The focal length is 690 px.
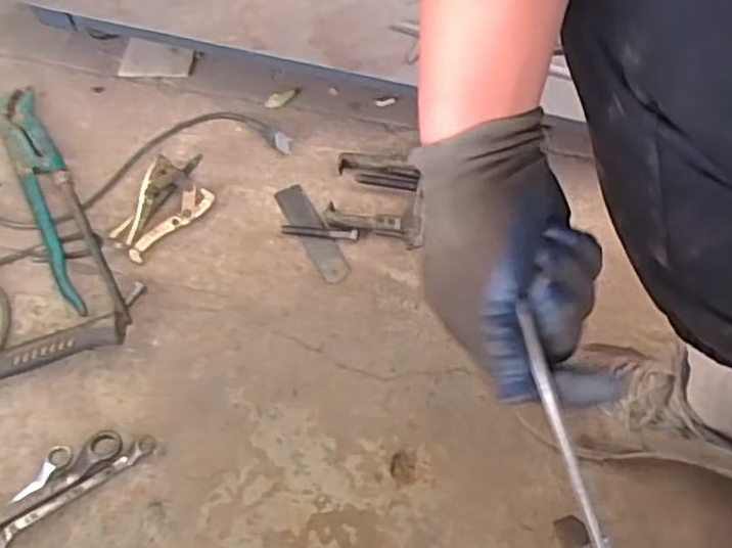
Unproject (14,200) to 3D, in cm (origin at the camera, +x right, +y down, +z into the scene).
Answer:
(-45.4, -9.5, 88.8)

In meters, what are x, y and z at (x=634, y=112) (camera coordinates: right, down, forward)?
(0.154, -0.092, 0.393)

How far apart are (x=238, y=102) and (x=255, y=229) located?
0.205 meters

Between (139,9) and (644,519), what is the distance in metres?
0.840

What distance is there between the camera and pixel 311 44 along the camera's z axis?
0.841 m

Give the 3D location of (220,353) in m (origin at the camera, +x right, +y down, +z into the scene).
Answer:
(-0.167, 0.091, 0.786)

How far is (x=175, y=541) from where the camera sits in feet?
2.267

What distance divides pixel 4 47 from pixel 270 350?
2.123 ft

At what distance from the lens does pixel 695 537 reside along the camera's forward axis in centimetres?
66.0

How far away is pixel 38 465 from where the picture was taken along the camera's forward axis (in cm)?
73.8

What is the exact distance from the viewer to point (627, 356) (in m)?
0.708

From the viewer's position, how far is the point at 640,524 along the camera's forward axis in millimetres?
666

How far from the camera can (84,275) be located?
2.749 feet

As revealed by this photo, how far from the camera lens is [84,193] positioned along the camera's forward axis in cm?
88.7

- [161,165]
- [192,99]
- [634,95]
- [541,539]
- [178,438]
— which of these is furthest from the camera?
[192,99]

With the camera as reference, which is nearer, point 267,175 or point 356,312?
point 356,312

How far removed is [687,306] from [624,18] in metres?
0.234

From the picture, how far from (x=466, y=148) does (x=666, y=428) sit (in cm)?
40.5

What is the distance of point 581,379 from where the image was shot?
354 millimetres

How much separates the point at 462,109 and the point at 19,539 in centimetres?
63.9

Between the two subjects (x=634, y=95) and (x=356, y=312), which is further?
(x=356, y=312)

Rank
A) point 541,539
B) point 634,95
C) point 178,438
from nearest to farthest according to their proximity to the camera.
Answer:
point 634,95, point 541,539, point 178,438

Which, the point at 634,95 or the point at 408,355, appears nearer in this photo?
the point at 634,95
